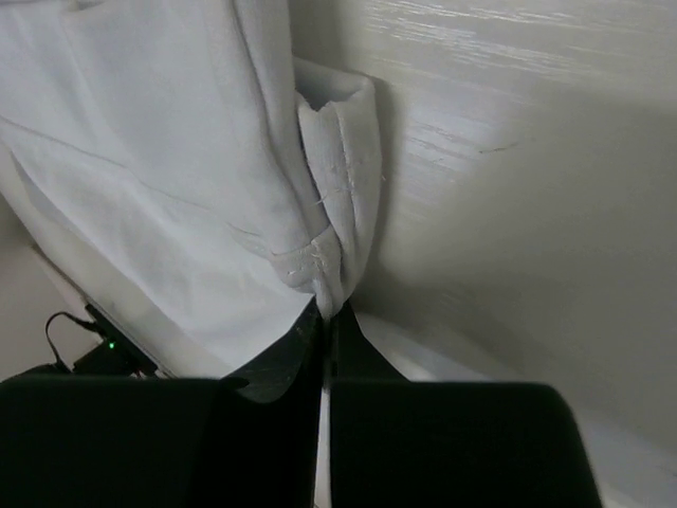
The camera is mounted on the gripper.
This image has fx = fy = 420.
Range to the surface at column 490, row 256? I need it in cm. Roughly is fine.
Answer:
The depth is 9 centimetres.
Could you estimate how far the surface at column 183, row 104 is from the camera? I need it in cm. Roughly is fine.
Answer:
It's 13 centimetres away.
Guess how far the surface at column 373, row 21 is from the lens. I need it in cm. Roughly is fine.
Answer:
8 centimetres, roughly.
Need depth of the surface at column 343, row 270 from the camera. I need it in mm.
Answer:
Close to 120 millimetres.
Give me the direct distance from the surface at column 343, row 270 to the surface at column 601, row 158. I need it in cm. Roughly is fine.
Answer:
Somewhere around 7 centimetres.
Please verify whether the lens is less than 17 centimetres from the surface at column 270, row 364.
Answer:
yes
